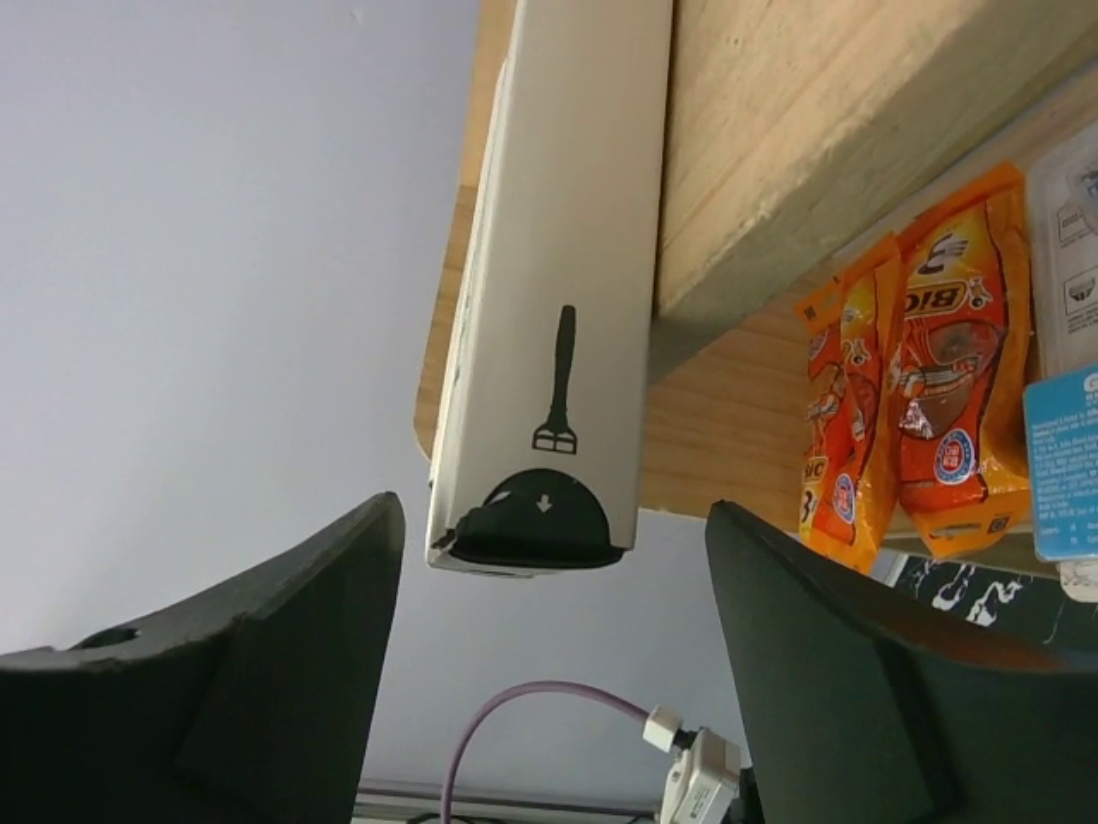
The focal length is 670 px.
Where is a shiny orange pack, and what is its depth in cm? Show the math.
Location: (966, 248)
Endpoints: (962, 553), (965, 188)
Size in pixels = √((965 − 962)² + (553 − 188)²) = 365 px
Physical size ≈ 16.9 cm
Distance from the camera = focal length × physical size / size in pixels = 670 × 16.9 / 365 = 31.0 cm
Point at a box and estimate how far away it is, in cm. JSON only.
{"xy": [536, 462], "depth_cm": 11.5}
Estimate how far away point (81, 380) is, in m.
0.584
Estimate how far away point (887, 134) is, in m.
0.072
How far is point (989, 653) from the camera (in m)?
0.060
